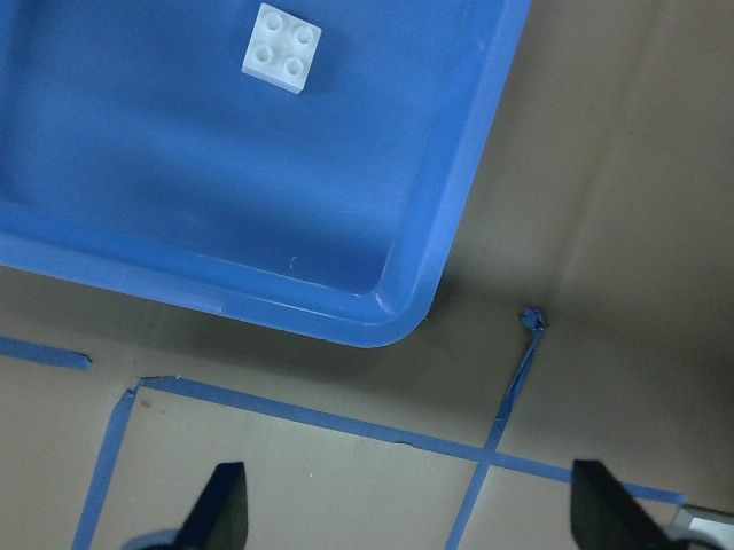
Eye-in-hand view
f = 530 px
which way to nudge the arm for the shallow glossy blue plastic tray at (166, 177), left or right
Left
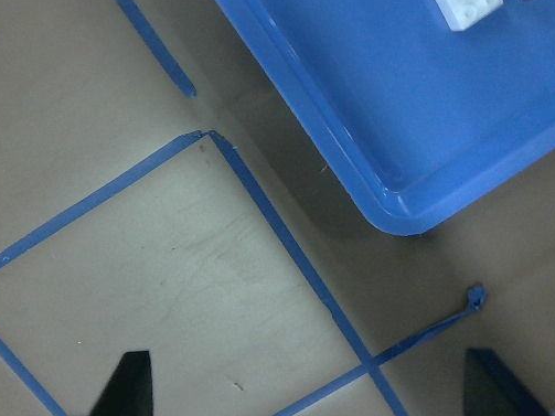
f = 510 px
which way to nudge the arm for the shallow glossy blue plastic tray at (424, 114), left or right
Right
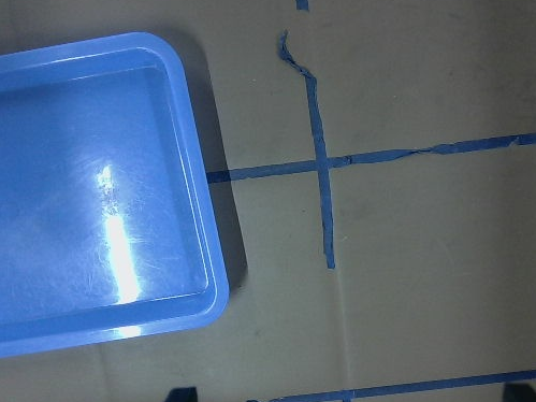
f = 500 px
which way to nudge the arm for the shallow glossy blue plastic tray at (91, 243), left or right
Left
